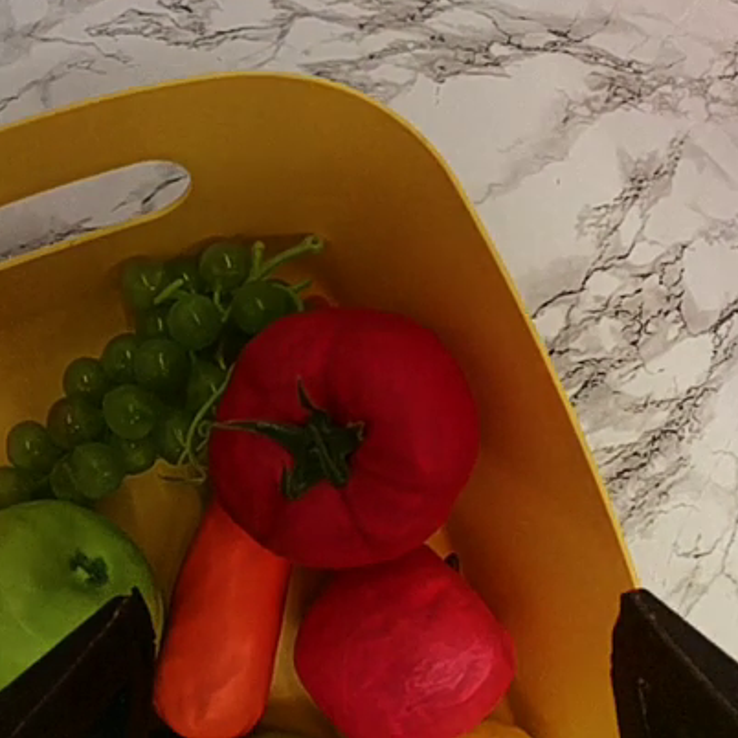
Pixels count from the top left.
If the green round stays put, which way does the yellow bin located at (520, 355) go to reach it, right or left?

left

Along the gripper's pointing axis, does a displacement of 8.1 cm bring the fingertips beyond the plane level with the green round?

yes

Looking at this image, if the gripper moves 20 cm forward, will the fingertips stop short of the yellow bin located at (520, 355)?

no

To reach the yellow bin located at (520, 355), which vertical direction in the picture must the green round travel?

up

